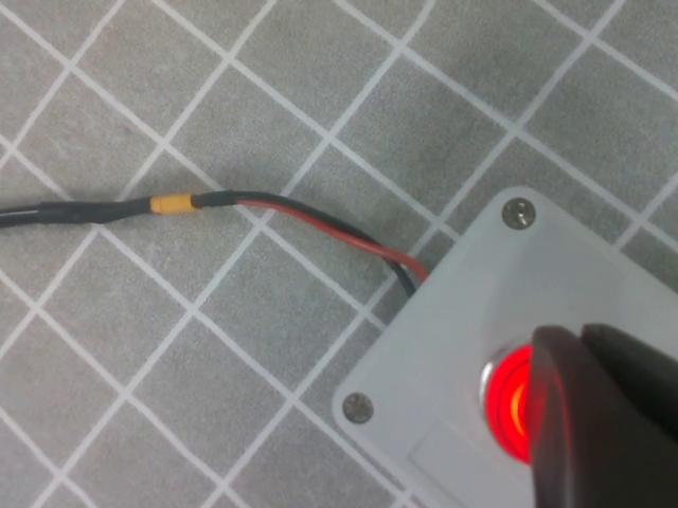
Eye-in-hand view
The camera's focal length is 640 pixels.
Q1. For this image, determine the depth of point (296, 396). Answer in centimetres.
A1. approximately 22.3 centimetres

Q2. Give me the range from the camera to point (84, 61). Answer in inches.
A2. approximately 9.8 inches

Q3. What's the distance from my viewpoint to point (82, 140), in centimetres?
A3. approximately 24.6 centimetres

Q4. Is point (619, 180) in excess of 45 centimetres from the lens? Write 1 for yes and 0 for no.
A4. 0

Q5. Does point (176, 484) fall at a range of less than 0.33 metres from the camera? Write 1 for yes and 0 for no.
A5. 1

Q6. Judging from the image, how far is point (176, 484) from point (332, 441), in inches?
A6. approximately 2.3 inches

